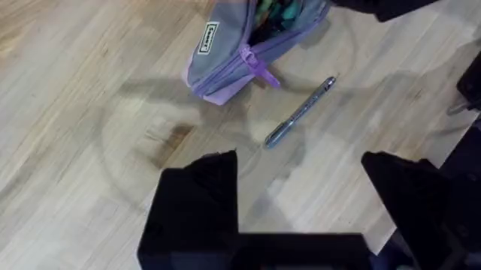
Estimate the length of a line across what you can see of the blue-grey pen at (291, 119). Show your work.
Actual span ~ 14.3 cm
Edge pixels: (265, 146), (334, 77)
Span in the image = sqrt((334 - 265)**2 + (146 - 77)**2) = 98 px
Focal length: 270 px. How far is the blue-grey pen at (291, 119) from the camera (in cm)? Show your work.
Distance from the camera = focal length * actual span / span in the image = 270 * 14.3 / 98 = 39.4 cm
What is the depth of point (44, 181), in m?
0.350
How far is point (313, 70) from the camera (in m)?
0.402
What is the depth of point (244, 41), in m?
0.285
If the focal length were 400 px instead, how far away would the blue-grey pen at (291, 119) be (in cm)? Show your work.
Distance from the camera = focal length * actual span / span in the image = 400 * 14.3 / 98 = 58.4 cm
